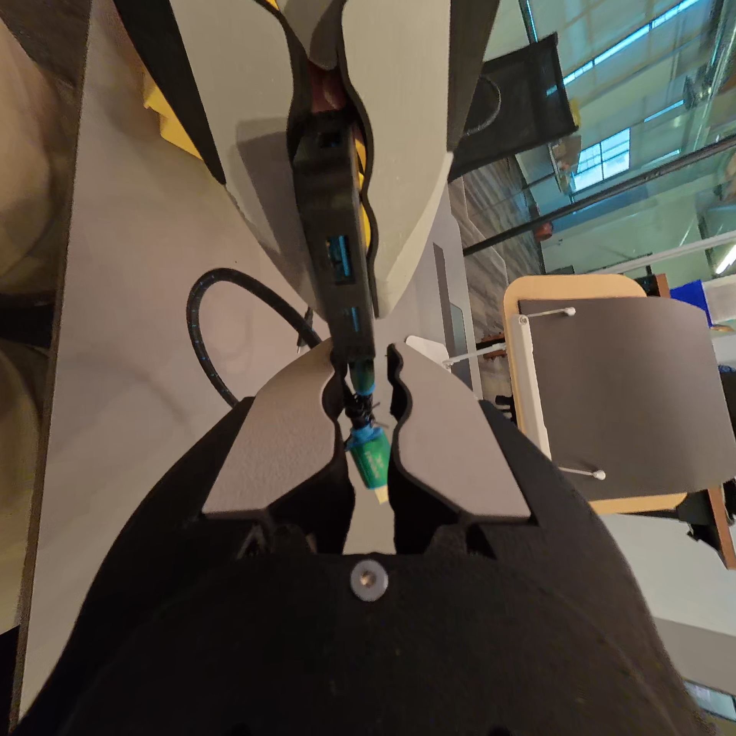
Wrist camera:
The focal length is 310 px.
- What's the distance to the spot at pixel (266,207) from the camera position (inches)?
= 3.7
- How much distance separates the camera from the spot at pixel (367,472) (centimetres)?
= 13.4
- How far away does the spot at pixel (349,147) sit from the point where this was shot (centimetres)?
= 7.0
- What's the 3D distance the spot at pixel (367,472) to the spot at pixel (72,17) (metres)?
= 1.421
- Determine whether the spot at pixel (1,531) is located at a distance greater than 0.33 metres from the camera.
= no
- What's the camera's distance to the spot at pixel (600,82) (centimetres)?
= 467.0
